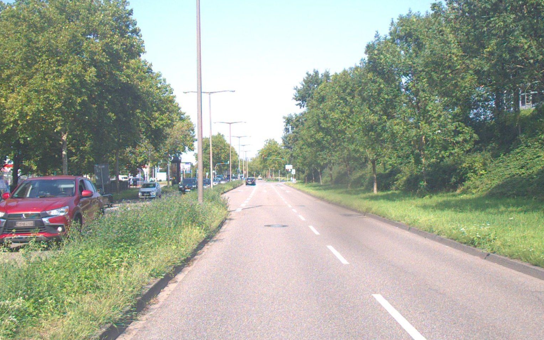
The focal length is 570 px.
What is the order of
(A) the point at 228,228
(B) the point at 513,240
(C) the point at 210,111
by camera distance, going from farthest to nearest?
1. (C) the point at 210,111
2. (A) the point at 228,228
3. (B) the point at 513,240

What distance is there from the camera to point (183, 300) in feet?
24.0

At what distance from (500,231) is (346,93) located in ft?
111

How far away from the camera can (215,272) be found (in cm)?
956

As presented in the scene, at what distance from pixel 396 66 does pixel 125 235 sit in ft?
74.8

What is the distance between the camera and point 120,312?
18.3 ft

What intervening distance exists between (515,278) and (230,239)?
7.56m

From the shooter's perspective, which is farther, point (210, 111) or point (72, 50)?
point (210, 111)

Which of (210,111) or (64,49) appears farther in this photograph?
(210,111)

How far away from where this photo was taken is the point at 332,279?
8988mm

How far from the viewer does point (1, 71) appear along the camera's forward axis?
1525 inches

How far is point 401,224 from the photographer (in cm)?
1952

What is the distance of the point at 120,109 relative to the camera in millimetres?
42287

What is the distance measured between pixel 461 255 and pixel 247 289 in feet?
19.8

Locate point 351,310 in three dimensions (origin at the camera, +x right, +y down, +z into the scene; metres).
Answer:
(0.97, 1.63, 6.91)

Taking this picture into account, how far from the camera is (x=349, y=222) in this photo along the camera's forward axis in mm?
21153

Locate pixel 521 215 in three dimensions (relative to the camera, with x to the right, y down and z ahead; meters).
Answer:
(7.81, 1.34, 17.77)

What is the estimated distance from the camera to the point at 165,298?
7476 mm

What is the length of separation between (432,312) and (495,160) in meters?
30.7

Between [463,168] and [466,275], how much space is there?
25794mm

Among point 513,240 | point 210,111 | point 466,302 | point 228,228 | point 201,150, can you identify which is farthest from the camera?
point 210,111

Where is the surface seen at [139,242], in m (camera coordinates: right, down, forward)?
(-2.32, 1.21, 9.98)

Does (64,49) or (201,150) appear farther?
(64,49)
